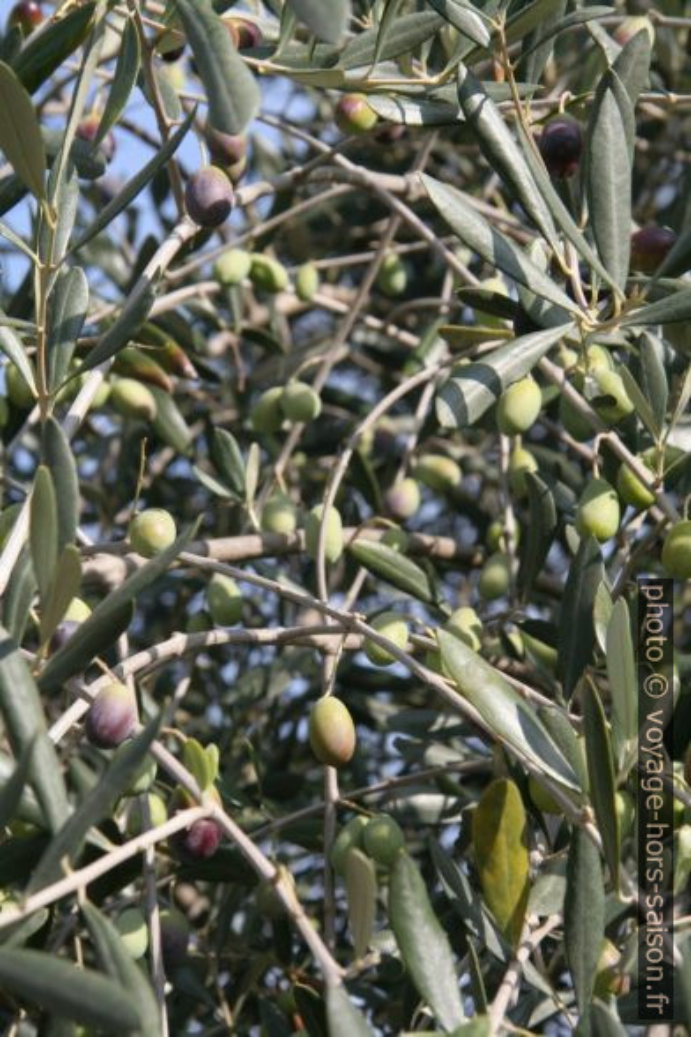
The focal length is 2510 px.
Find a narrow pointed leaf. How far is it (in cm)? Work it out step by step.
Pixel: (610, 177)
Opposite edges: (609, 73), (619, 286)
Size in pixels = √((619 - 609)² + (286 - 73)²) = 213 px
Physical size ≈ 6.2 cm
Depth = focal length · physical size / size in pixels = 2510 · 6.2 / 213 = 73.1 cm
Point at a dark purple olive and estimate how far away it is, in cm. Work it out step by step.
Pixel: (561, 147)
Opposite edges: (561, 115), (561, 179)
Size in pixels = 179 - 115 = 64 px
Physical size ≈ 2.0 cm
Depth = focal length · physical size / size in pixels = 2510 · 2.0 / 64 = 78.4 cm
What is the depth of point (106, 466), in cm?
110.8
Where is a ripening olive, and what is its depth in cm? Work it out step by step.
Pixel: (332, 732)
Opposite edges: (326, 697), (337, 766)
Size in pixels = √((337 - 326)² + (766 - 697)²) = 70 px
Physical size ≈ 2.0 cm
Depth = focal length · physical size / size in pixels = 2510 · 2.0 / 70 = 71.7 cm
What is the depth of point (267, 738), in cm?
101.0
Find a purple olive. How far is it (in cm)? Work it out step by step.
Pixel: (111, 716)
Opposite edges: (99, 748), (124, 685)
Size in pixels = √((124 - 99)² + (748 - 685)²) = 68 px
Physical size ≈ 1.8 cm
Depth = focal length · physical size / size in pixels = 2510 · 1.8 / 68 = 66.4 cm
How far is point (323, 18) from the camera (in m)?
0.592
